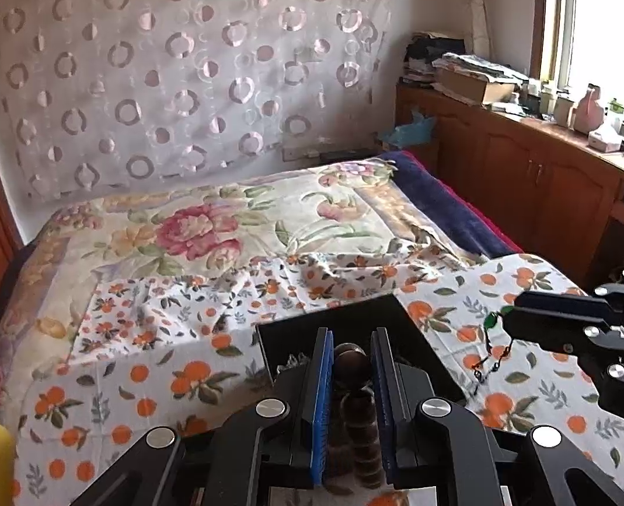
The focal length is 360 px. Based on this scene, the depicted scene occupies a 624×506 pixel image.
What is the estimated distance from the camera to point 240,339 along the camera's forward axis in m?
0.353

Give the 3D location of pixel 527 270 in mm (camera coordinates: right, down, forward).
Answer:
(287, 25, 418)

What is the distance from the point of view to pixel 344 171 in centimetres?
136.2

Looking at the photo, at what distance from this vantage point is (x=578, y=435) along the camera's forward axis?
0.222 m

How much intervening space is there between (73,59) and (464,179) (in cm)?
217.5

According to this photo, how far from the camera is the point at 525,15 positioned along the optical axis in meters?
1.373

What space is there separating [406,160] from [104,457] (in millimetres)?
1399

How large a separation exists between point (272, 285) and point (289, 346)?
20.77 inches

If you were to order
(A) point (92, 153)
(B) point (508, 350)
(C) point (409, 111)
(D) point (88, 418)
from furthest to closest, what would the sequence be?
1. (C) point (409, 111)
2. (A) point (92, 153)
3. (B) point (508, 350)
4. (D) point (88, 418)

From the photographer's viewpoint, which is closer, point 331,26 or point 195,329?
point 195,329

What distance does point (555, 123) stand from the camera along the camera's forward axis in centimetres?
131.4

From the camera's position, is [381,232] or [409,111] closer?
[381,232]

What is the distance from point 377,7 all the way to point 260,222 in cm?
157.0

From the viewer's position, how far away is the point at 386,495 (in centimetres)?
21.7

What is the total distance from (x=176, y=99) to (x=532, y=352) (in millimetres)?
1923

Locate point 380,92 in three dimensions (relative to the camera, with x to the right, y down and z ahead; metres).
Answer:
(0.405, -0.991, 2.026)

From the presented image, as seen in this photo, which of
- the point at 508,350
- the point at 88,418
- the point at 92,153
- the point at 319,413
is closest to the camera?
the point at 319,413

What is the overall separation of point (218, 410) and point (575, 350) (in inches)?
10.76

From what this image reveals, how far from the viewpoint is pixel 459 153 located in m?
1.706

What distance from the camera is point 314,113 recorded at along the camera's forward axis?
198.6 cm

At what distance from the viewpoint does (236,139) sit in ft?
6.363

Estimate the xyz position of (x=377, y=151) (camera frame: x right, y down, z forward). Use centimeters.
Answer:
(38.7, -60.7, 206.7)

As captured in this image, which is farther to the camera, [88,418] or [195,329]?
[195,329]
